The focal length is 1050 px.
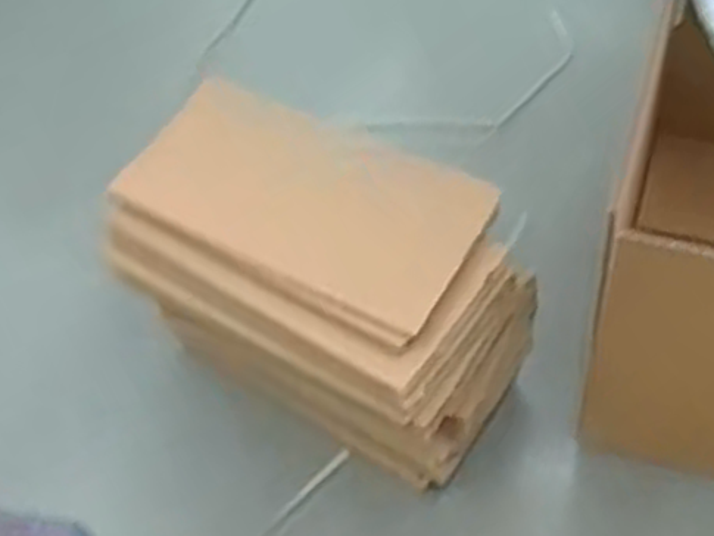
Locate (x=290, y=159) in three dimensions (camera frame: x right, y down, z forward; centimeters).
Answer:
(-5.1, -8.5, 83.5)

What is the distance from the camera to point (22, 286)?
1.850 m

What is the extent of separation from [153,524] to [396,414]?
2.837 feet

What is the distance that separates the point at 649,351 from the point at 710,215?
268 millimetres

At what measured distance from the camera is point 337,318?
755 mm

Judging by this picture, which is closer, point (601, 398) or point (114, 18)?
point (601, 398)

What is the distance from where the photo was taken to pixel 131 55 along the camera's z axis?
72.51 inches

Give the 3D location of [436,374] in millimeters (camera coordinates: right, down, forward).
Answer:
(57, 77, 748)

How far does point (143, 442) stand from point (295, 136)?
743 mm

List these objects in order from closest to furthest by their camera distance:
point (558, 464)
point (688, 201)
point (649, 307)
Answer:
point (649, 307) → point (558, 464) → point (688, 201)

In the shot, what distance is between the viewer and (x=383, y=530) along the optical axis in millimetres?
875

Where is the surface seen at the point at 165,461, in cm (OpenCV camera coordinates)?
(-25.3, 25.8, 142.3)

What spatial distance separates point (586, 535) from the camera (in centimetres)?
82.9

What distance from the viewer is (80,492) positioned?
1.498m

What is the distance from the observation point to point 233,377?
0.975m

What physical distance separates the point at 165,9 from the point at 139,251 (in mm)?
1046

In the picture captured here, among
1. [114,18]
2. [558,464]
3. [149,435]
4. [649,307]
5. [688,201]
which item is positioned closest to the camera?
[649,307]

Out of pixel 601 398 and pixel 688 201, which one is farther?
pixel 688 201

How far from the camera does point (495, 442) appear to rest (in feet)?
2.983

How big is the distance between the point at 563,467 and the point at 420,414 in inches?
7.72

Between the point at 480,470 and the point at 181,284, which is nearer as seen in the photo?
the point at 181,284

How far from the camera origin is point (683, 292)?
725 millimetres

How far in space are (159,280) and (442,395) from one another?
9.22 inches
